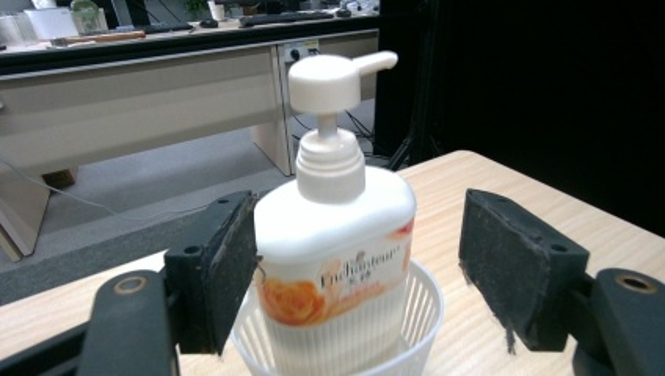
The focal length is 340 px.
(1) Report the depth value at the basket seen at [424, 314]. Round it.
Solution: Roughly 0.3 meters
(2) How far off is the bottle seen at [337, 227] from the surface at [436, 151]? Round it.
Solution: Roughly 1.4 meters
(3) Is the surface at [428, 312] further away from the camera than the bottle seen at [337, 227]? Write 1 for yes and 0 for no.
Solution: 1
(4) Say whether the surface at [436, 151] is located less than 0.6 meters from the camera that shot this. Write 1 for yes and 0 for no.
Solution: 0
